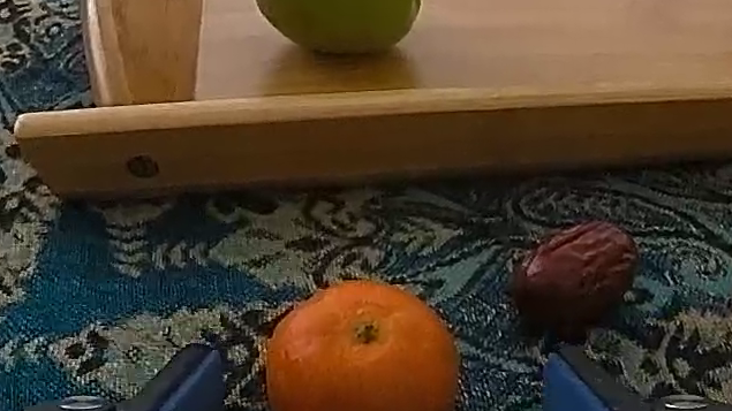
> Cutting a strip off one side of this photo to lose the wrinkled dark date but keep the dimpled mandarin at x=361, y=368, which side should I cut, left or right?
right
> Compared with the spot now at the image centre, does the wrinkled dark date slip out of the picture later or earlier when the camera turns right?
later
